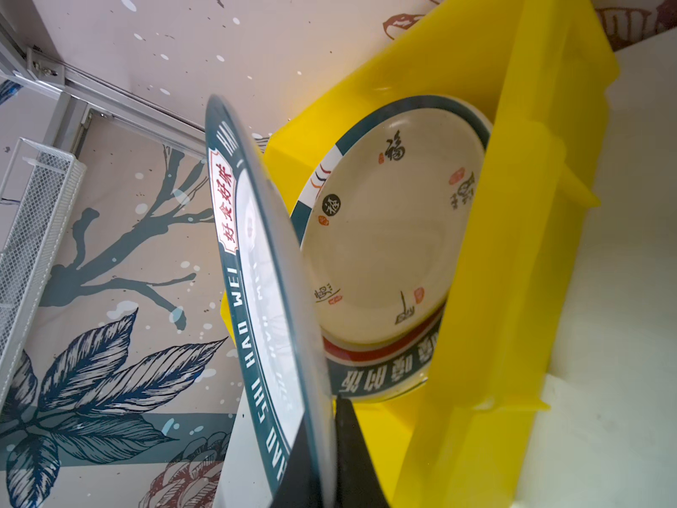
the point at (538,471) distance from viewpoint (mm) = 148
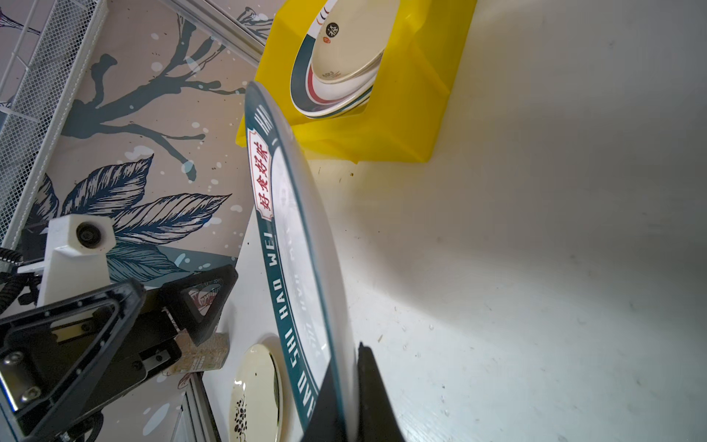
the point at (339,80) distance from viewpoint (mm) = 277
